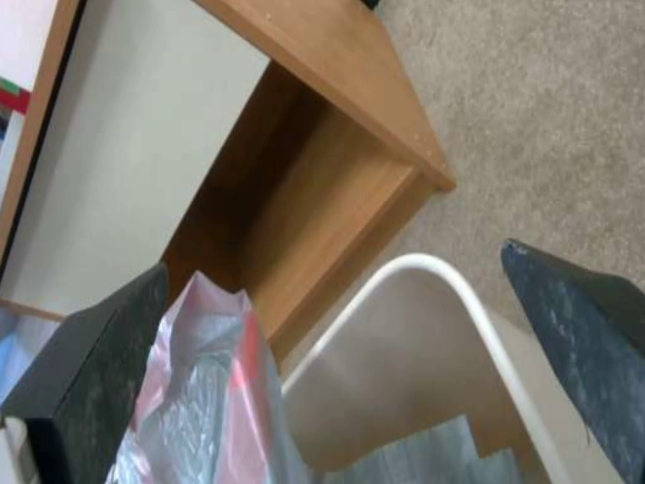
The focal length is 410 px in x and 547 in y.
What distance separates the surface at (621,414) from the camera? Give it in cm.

8

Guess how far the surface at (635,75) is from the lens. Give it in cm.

43

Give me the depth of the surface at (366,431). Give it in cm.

33

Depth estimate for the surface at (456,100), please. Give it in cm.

59

